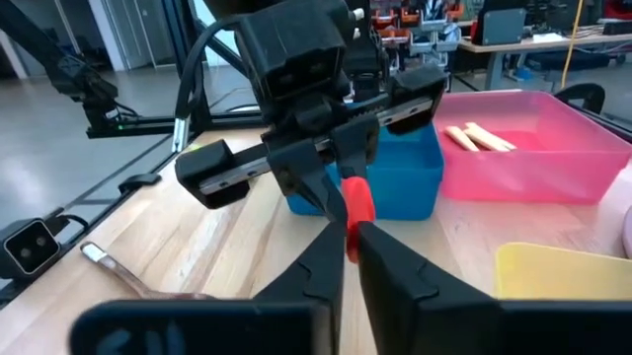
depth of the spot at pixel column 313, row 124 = 205 mm.
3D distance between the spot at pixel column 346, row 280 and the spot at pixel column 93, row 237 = 313 mm.
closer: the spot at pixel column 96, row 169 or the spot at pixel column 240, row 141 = The spot at pixel column 240, row 141.
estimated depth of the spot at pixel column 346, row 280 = 289 mm.
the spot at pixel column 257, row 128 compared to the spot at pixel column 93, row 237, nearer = The spot at pixel column 93, row 237.
